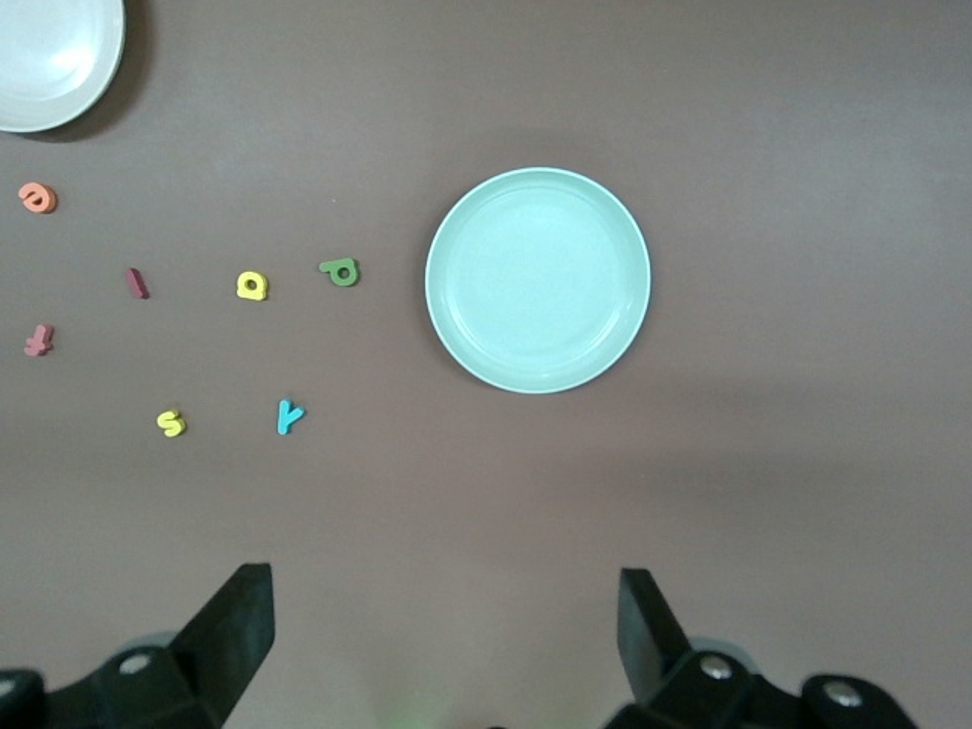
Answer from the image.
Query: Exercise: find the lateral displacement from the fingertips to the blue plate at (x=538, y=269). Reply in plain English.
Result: With respect to the gripper tips, the lateral displacement of the blue plate at (x=538, y=269) is 2 in to the right.
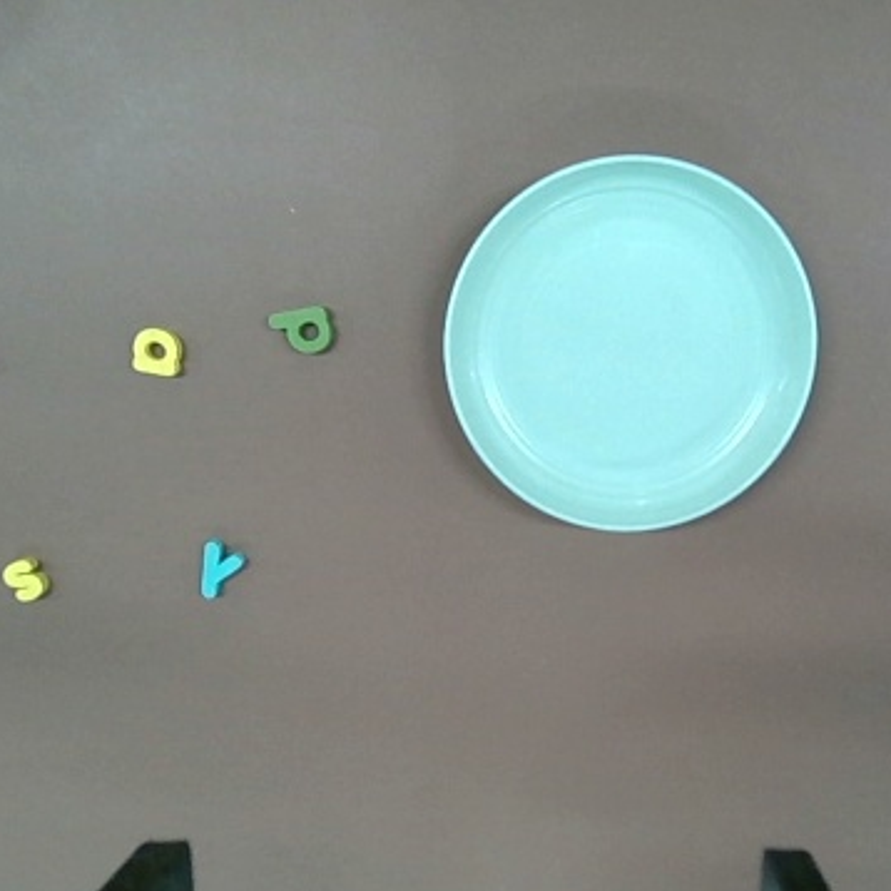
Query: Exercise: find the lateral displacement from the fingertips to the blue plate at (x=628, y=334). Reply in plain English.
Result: With respect to the gripper tips, the lateral displacement of the blue plate at (x=628, y=334) is 2 in to the right.
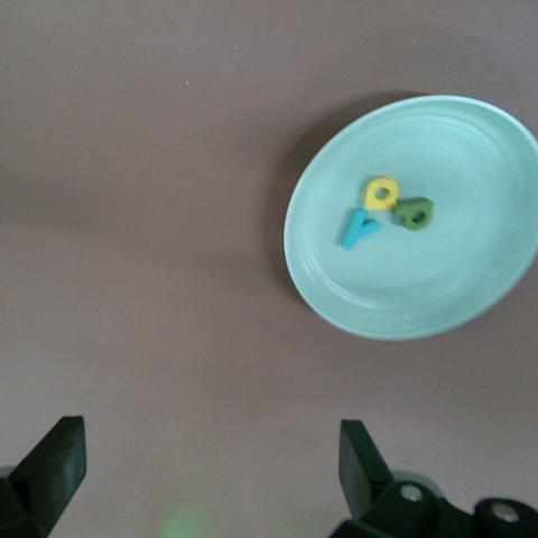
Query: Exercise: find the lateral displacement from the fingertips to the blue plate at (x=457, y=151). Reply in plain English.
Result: With respect to the gripper tips, the lateral displacement of the blue plate at (x=457, y=151) is 7 in to the right.
